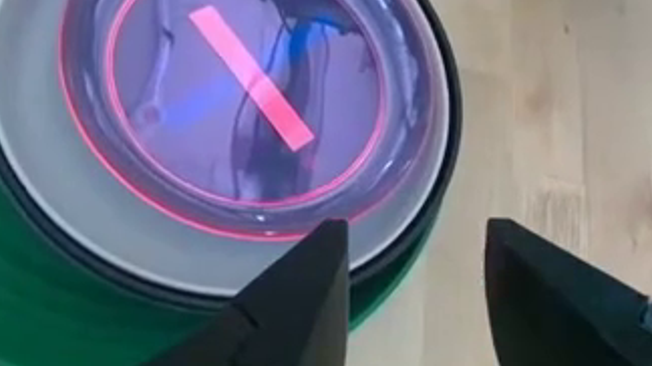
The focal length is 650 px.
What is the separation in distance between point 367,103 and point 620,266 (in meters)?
0.175

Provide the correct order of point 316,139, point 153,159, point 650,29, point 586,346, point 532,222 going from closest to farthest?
point 586,346 → point 153,159 → point 316,139 → point 532,222 → point 650,29

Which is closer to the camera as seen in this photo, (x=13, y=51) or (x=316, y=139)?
(x=13, y=51)

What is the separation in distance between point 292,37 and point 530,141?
15.6 cm

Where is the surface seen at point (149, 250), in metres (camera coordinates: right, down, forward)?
(-0.060, 0.022, 0.227)

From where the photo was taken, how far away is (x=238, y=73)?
0.905 feet

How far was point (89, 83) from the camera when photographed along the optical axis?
0.245m

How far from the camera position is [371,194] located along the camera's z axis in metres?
0.266

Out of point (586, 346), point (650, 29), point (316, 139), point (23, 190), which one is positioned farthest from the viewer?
point (650, 29)

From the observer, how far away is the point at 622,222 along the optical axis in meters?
0.362

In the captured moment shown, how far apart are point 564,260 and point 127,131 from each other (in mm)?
192

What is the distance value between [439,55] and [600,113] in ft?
0.487

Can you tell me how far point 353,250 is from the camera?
0.821 ft

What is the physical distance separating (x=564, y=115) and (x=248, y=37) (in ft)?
0.652

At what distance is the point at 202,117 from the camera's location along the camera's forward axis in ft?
0.865

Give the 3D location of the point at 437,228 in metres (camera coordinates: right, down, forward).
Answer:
(0.056, 0.022, 0.329)

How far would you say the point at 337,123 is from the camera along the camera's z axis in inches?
11.07

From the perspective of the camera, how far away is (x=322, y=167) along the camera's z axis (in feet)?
0.891

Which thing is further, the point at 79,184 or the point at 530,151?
the point at 530,151

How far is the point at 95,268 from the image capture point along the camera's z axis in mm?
222

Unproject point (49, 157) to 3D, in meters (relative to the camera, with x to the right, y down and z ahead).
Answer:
(-0.095, -0.009, 0.227)

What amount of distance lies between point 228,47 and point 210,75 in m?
0.017

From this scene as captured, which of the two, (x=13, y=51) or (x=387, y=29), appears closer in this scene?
(x=13, y=51)
